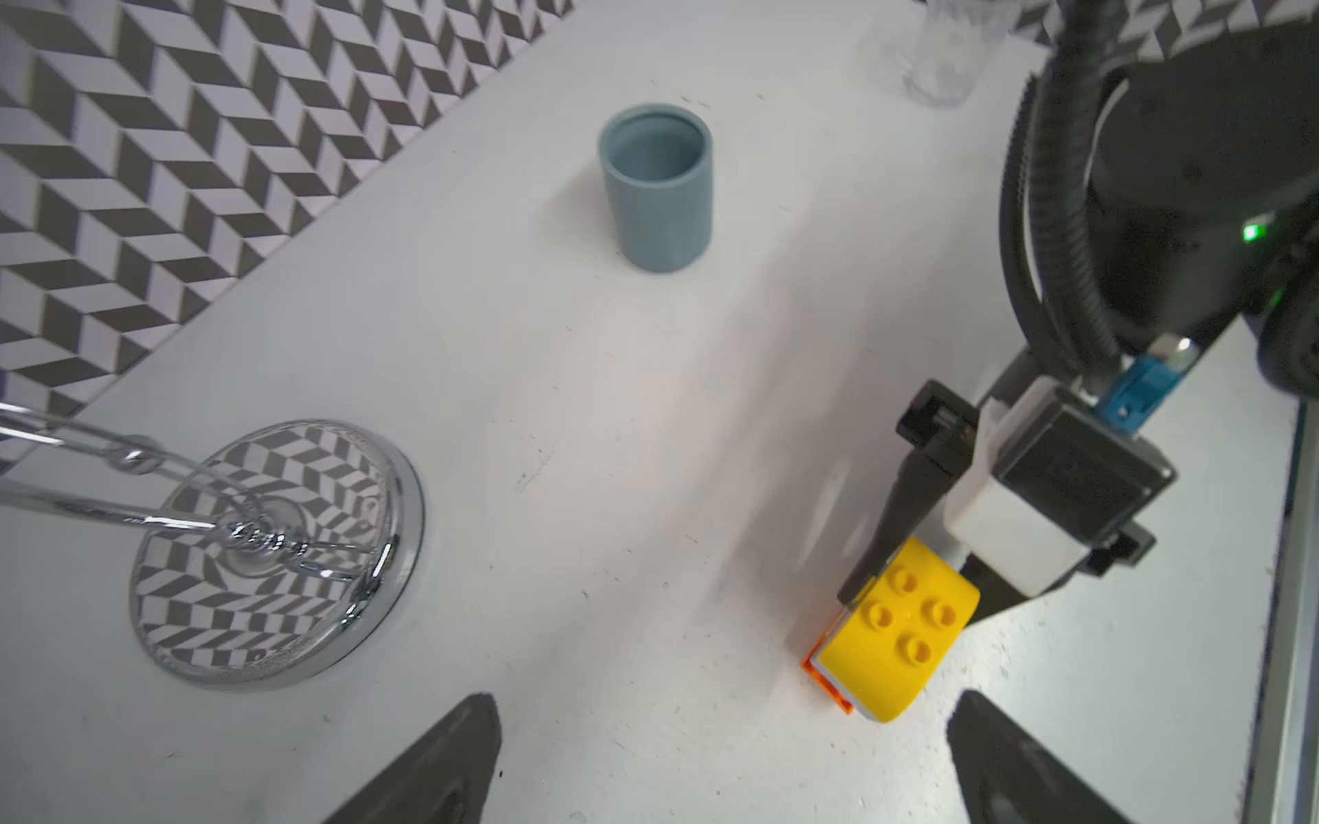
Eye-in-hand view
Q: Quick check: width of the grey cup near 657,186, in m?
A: 0.069m
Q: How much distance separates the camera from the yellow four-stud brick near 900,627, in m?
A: 0.180m
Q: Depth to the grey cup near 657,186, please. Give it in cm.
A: 28.1cm
